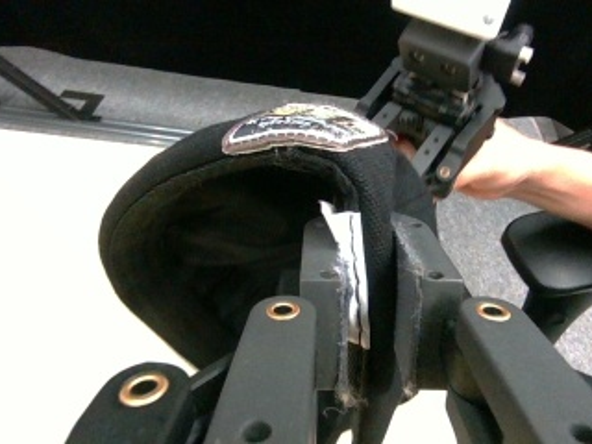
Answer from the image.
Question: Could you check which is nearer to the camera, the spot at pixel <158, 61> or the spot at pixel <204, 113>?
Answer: the spot at pixel <158, 61>

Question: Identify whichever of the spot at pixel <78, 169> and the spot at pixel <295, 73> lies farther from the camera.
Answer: the spot at pixel <295, 73>

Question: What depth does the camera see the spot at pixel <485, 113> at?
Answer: around 22.0 cm

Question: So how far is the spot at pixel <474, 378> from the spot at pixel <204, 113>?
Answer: around 155.8 cm

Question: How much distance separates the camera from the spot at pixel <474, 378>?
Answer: around 6.8 cm

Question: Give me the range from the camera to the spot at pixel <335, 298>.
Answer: around 7.9 cm

